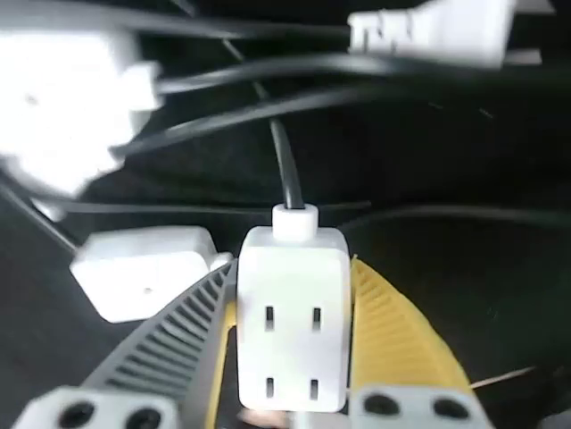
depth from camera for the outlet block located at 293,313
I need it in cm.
I'd estimate 11.4 centimeters.
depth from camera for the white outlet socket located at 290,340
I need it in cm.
I'd estimate 11.4 centimeters.
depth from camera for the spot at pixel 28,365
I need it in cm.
I'd estimate 20.9 centimeters.
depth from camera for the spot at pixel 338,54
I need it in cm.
I'd estimate 11.9 centimeters.
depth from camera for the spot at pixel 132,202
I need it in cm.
I'd estimate 15.2 centimeters.
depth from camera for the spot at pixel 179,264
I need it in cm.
I'd estimate 14.6 centimeters.
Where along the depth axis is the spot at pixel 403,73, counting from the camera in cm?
Estimated at 12.1 centimeters.
